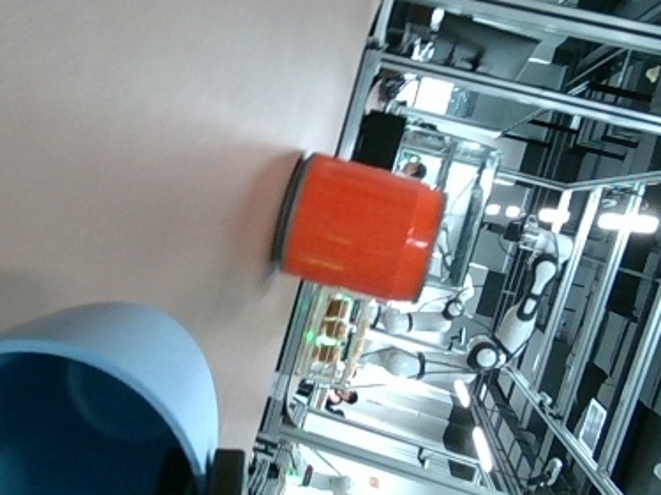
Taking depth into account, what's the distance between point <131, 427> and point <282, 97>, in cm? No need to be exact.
~51 cm.
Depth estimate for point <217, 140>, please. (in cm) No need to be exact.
~49 cm.
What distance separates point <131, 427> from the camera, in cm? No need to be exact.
~24 cm.
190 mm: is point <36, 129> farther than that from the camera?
Yes.
